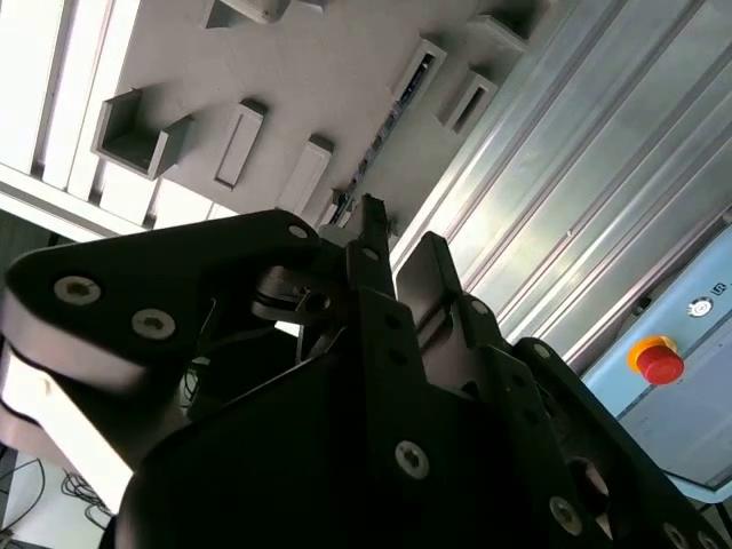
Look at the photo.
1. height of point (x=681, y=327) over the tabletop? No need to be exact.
Measured up from the tabletop, point (x=681, y=327) is at 38 mm.
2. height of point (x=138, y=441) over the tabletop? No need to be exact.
Measured up from the tabletop, point (x=138, y=441) is at 254 mm.
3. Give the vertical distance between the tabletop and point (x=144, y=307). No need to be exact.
Point (x=144, y=307) is 237 mm above the tabletop.
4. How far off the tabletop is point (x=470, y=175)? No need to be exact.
Point (x=470, y=175) is 0 mm above the tabletop.
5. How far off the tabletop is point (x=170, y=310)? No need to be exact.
Relative to the tabletop, the height of point (x=170, y=310) is 236 mm.
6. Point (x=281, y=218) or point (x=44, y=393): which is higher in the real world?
The one that's higher is point (x=44, y=393).
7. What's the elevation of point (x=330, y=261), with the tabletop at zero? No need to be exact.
Point (x=330, y=261) is 192 mm above the tabletop.
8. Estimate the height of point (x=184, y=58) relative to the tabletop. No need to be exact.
Measured up from the tabletop, point (x=184, y=58) is at 0 mm.
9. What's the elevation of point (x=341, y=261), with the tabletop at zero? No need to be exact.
Measured up from the tabletop, point (x=341, y=261) is at 191 mm.
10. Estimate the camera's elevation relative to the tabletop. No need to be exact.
The lens's height over the tabletop is 299 mm.
